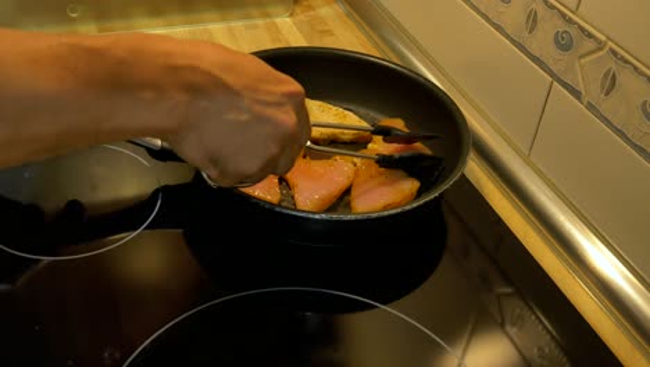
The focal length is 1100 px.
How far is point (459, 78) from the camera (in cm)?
111.0
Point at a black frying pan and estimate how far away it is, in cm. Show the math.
Pixel: (374, 106)
Endpoints: (207, 225), (438, 86)
Apparent size = √((438 − 207)² + (225 − 86)²) = 270 px
Physical size ≈ 26.0 cm
Depth = focal length × physical size ÷ apparent size = 1100 × 26.0 ÷ 270 = 105.9 cm
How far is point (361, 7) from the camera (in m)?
1.272
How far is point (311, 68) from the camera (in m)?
1.089
